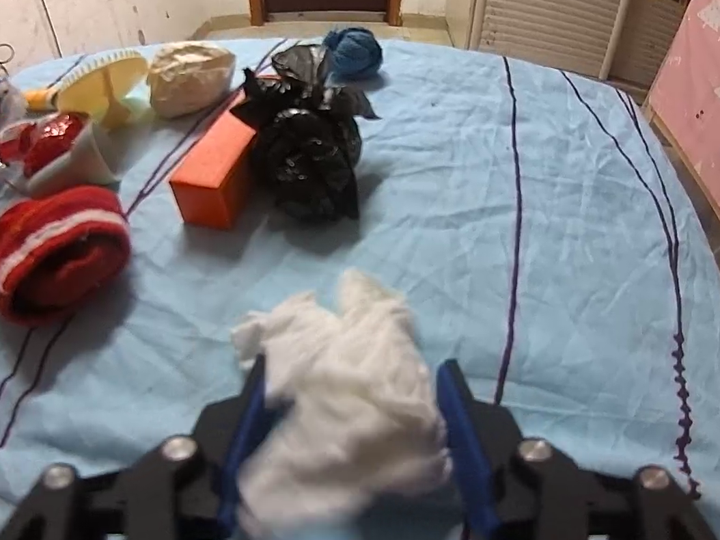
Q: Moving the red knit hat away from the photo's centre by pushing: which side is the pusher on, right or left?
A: Right
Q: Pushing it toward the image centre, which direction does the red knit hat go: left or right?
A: Right
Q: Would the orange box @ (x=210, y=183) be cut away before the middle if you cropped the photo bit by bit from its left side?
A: Yes
